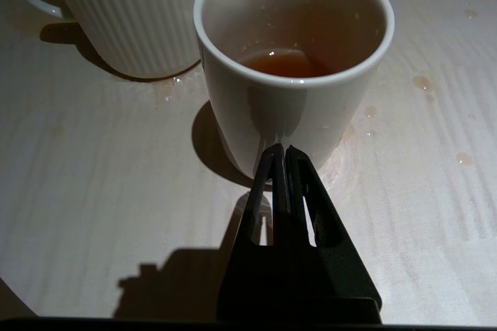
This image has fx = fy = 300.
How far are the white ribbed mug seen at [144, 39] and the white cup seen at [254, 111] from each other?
About 11.5 cm apart.

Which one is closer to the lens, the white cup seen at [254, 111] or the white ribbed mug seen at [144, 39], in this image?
Going with the white cup.

